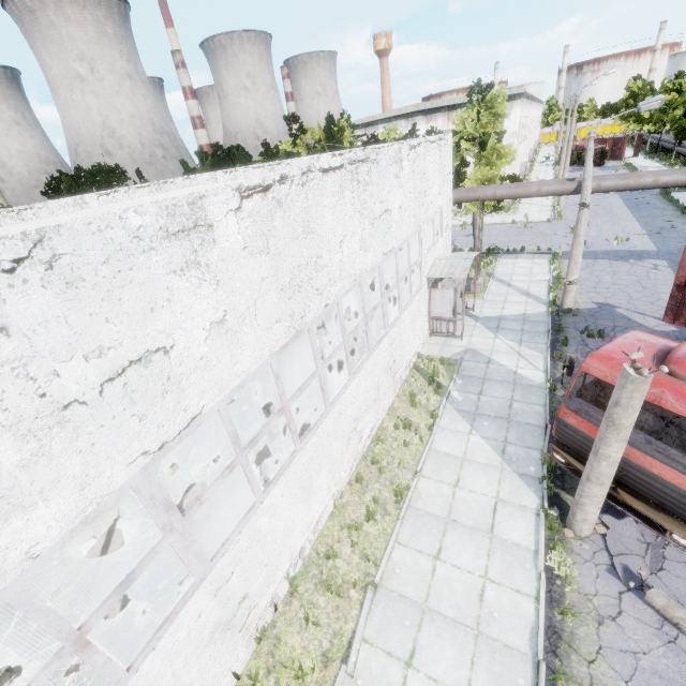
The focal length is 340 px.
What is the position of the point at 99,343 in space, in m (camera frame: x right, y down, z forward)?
(-2.59, 0.01, 3.64)

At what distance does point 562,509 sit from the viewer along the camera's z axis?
8.20 m

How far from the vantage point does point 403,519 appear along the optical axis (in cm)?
858

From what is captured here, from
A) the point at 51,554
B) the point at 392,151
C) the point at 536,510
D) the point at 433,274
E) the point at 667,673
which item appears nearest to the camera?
the point at 51,554

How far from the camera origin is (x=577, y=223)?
571 inches

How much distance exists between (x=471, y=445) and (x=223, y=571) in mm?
7401

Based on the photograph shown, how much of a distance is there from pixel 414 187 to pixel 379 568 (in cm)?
1130

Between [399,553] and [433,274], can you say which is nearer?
[399,553]

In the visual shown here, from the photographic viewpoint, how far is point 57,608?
7871 millimetres

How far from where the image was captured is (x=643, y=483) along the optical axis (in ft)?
21.1

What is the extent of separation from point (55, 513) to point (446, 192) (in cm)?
1688

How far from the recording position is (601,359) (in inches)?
276

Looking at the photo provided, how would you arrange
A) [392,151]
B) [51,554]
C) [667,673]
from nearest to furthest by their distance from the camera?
1. [51,554]
2. [667,673]
3. [392,151]

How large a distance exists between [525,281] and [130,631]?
2171 cm

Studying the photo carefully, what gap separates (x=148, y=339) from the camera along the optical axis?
4.11m

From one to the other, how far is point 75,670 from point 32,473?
266 inches

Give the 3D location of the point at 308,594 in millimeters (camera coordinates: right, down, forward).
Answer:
(-756, 5456, 7445)

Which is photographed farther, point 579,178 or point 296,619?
point 579,178

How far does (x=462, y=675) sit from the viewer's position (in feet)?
19.6

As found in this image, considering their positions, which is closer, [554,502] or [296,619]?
[296,619]

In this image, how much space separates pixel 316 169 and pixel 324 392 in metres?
4.75

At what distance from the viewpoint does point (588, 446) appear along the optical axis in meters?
7.20

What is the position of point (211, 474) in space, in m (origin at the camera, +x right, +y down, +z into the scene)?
(-4.07, 4.07, 10.62)
